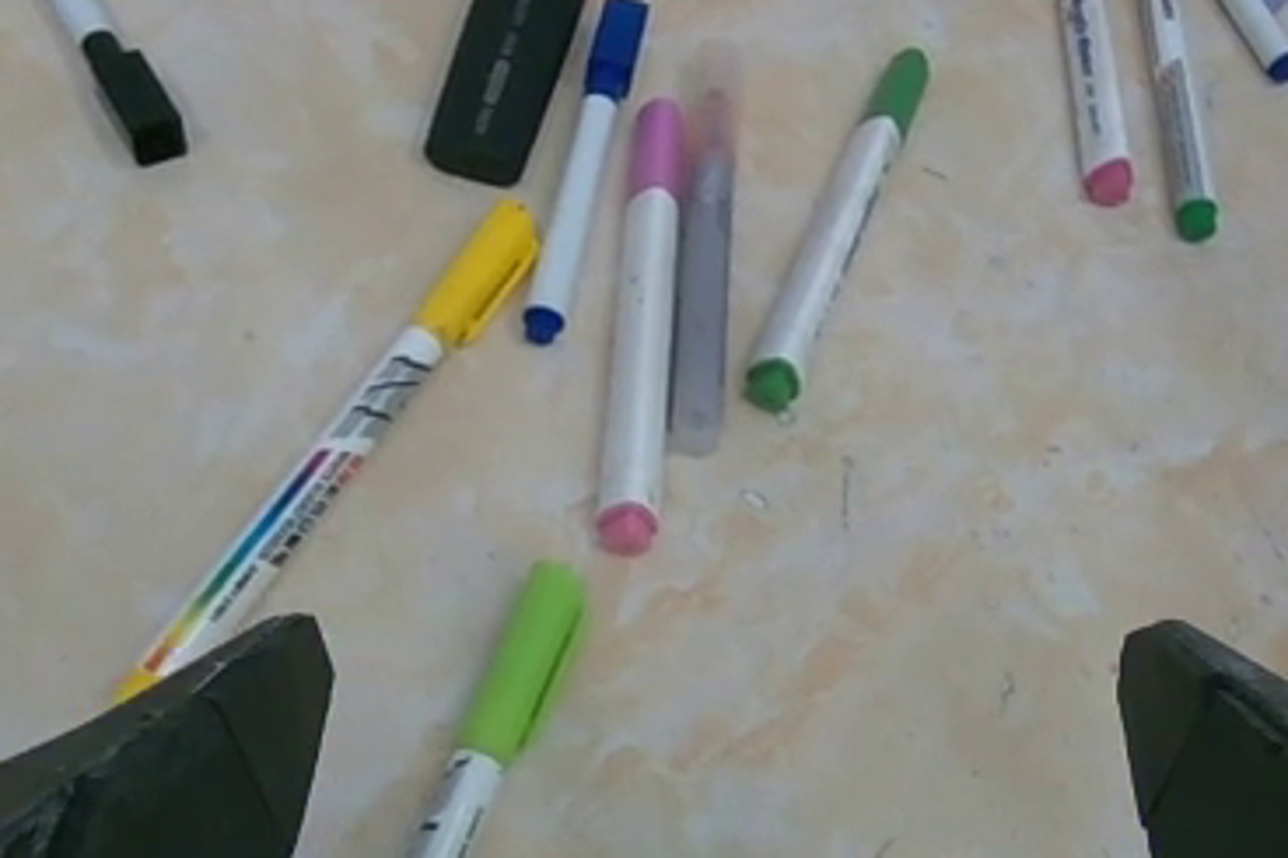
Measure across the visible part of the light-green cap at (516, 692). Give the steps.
Physical size: about 4.1 cm
Edges: (488, 759), (570, 570)
Apparent size = sqrt((570 - 488)^2 + (759 - 570)^2) = 206 px
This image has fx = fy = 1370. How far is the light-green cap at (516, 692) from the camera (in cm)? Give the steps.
Distance from the camera = focal length * physical size / apparent size = 1370 * 4.1 / 206 = 27.3 cm
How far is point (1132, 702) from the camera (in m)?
0.144
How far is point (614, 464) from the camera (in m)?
0.292
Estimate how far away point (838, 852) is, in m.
0.270
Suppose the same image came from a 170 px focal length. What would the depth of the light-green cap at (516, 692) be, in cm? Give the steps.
Distance from the camera = focal length * physical size / apparent size = 170 * 4.1 / 206 = 3.4 cm
